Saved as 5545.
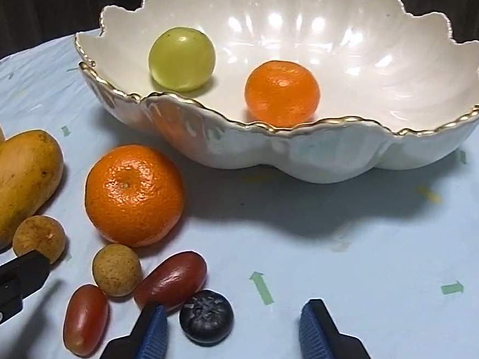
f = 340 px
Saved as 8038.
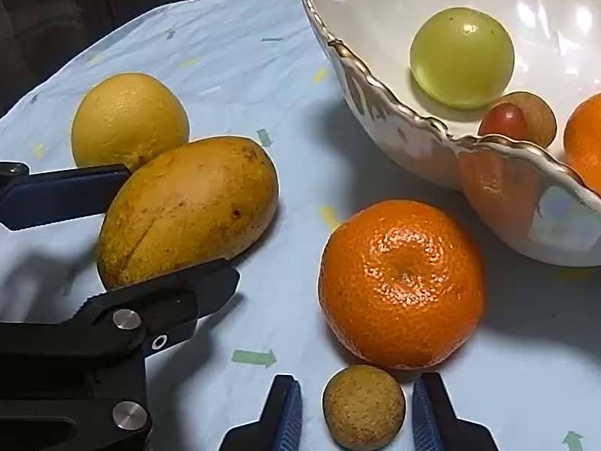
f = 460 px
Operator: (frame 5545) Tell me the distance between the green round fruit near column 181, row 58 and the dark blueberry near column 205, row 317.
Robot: About 0.166 meters, straight-line.
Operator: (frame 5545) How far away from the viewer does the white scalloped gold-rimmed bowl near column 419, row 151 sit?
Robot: About 0.127 meters from the camera.
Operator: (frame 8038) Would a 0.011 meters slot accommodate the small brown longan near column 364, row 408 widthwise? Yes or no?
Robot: No
